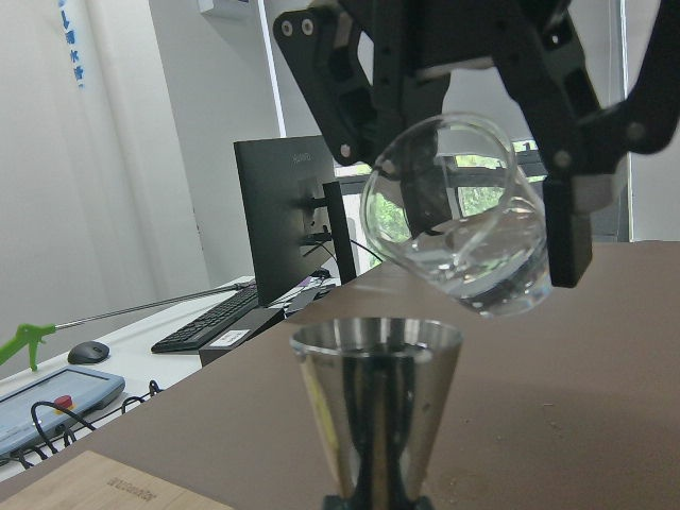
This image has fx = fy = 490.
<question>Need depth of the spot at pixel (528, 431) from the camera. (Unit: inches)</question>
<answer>About 19.6 inches</answer>
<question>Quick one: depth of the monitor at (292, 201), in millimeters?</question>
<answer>About 1093 millimeters</answer>
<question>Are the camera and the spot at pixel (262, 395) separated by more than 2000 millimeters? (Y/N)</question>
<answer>N</answer>
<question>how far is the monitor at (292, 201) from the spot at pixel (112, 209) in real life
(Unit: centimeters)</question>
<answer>About 174.6 centimeters</answer>
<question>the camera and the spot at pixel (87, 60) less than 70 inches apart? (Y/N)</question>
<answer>N</answer>
